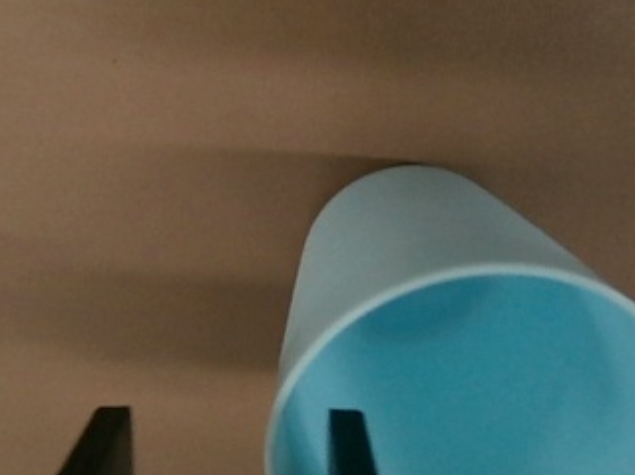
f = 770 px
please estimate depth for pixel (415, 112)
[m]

Around 0.204 m

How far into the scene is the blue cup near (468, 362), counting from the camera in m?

Around 0.210 m

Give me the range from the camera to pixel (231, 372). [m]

Around 0.232 m

